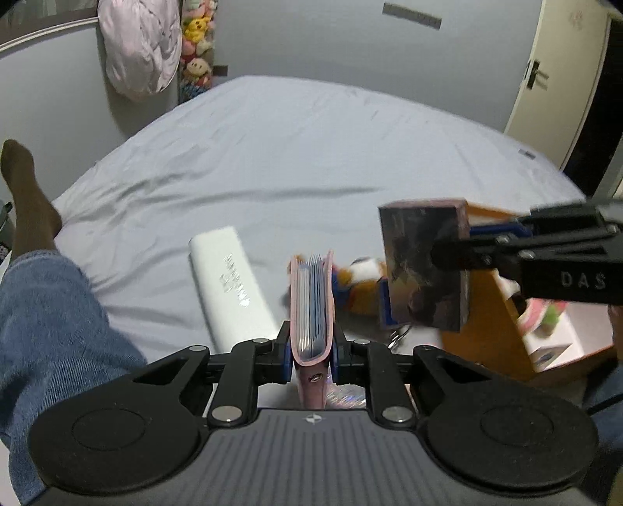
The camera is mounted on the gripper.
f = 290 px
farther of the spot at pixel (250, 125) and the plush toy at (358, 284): the spot at pixel (250, 125)
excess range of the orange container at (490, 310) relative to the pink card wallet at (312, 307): 90 millimeters
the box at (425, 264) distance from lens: 173 millimeters
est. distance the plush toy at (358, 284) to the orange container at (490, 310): 134 millimeters
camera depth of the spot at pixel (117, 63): 960 millimeters
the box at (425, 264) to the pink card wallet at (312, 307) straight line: 80 millimeters
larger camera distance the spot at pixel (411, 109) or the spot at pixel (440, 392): the spot at pixel (411, 109)
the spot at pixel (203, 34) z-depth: 1478 millimeters
